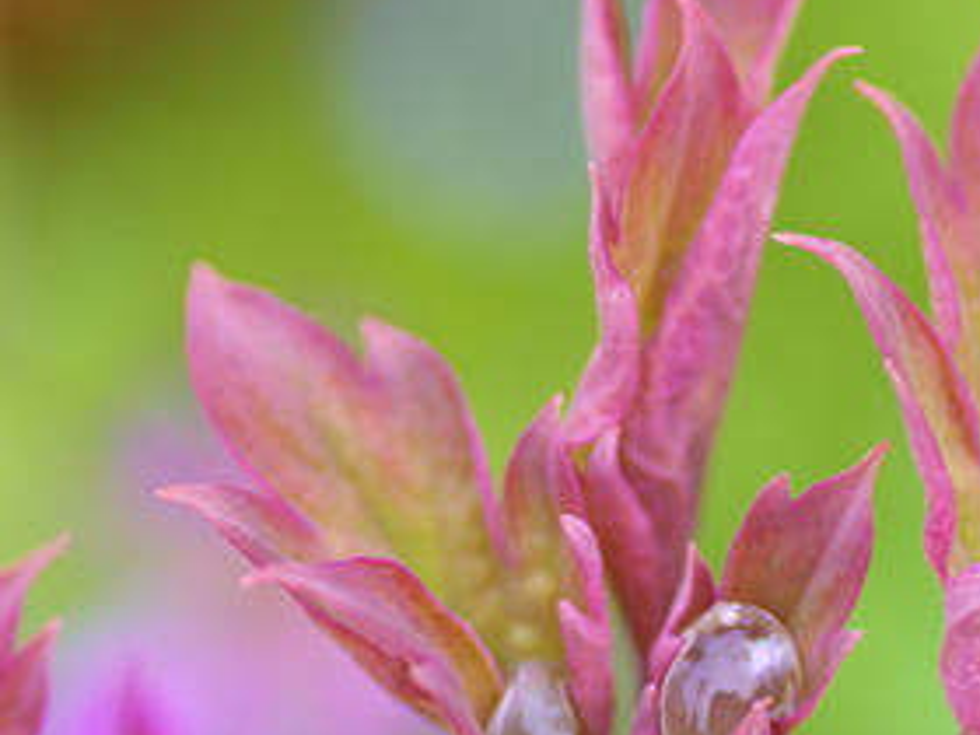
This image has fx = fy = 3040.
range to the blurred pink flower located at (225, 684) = 172 millimeters
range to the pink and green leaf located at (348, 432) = 86 millimeters
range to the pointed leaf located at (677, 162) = 85 millimeters
